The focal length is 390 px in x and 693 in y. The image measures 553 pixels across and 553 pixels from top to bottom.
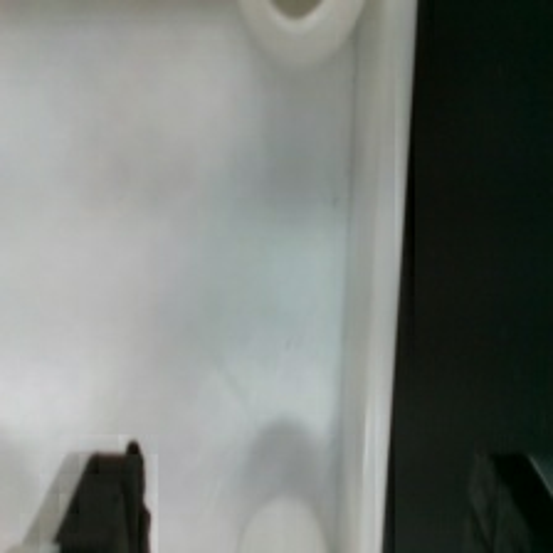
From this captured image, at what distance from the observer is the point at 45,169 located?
4.50 inches

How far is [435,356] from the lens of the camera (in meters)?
0.136

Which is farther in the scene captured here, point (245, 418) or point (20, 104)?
point (245, 418)

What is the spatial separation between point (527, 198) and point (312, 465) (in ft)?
0.288

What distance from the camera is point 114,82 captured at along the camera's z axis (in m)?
0.111

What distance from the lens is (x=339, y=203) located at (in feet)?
0.404

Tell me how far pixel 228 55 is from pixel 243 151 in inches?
0.63

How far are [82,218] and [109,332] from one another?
2.2 centimetres

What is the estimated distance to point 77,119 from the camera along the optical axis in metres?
0.112

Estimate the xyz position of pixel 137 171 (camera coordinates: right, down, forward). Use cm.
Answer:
(-4.3, -1.7, 11.6)

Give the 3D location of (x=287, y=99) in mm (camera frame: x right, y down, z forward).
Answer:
(2, -29, 116)

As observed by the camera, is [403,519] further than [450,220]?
Yes

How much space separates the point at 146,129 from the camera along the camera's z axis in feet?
0.375

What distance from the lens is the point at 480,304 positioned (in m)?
0.134

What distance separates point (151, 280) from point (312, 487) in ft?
0.231

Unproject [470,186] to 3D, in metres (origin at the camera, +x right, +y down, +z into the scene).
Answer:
(0.061, -0.015, 0.125)

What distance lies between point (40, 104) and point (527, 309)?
6.26 inches

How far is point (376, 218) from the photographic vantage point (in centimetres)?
12.5

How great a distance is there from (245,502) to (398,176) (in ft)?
0.273

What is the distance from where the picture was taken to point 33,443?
0.422ft
